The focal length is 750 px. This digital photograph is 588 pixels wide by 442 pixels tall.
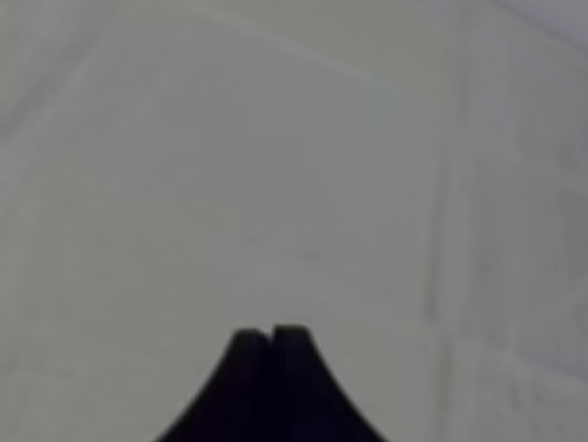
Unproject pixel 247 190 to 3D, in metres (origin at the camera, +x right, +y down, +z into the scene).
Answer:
(-0.023, -0.015, 0.376)

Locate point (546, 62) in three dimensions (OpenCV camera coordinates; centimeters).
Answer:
(20.2, -12.7, 56.7)

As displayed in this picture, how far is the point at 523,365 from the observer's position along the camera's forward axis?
1.148 ft

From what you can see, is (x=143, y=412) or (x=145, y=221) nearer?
(x=143, y=412)

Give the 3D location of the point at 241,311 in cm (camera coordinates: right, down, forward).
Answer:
(-2.3, 3.9, 32.3)

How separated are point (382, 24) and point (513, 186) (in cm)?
16.0

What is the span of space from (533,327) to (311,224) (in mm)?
126

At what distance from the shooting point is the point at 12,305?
298 millimetres

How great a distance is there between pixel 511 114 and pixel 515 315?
0.18m

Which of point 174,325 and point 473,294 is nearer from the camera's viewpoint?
point 174,325

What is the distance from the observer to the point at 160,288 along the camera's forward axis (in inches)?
12.64

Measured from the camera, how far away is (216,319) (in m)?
0.32

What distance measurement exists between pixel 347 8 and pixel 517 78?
136 millimetres

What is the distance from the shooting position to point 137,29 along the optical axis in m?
0.44

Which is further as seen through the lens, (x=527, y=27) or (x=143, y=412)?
(x=527, y=27)

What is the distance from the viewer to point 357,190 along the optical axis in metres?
0.40

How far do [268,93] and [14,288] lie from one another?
0.642ft

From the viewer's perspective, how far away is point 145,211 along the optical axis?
0.35 m

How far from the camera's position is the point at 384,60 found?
1.619ft

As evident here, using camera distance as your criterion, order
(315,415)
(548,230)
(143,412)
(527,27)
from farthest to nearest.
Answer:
1. (527,27)
2. (548,230)
3. (143,412)
4. (315,415)

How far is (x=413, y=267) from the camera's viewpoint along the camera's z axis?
0.37 meters

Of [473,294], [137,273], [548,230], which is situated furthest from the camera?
[548,230]

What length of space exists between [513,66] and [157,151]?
299 mm
